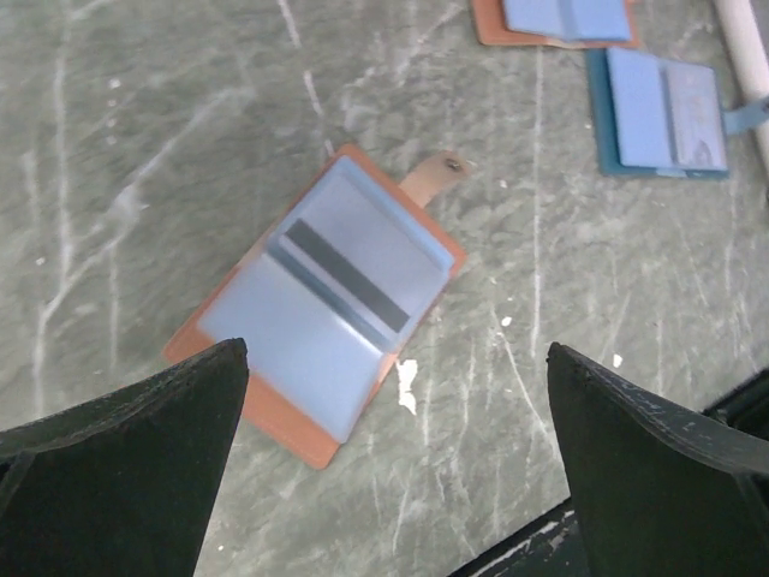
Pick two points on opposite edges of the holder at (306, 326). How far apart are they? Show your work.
Physical size: about 17.9 cm
Edge pixels: (244, 410), (433, 156)
Size in the image = sqrt((433 - 244)^2 + (410 - 156)^2) = 317 px
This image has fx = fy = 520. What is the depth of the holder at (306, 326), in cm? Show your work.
Distance from the camera = focal length * physical size / size in the image = 520 * 17.9 / 317 = 29.4 cm
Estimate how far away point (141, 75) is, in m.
0.265
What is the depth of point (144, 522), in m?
0.094
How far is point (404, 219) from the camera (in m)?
0.313
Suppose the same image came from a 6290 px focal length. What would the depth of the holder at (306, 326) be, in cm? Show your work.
Distance from the camera = focal length * physical size / size in the image = 6290 * 17.9 / 317 = 355.2 cm
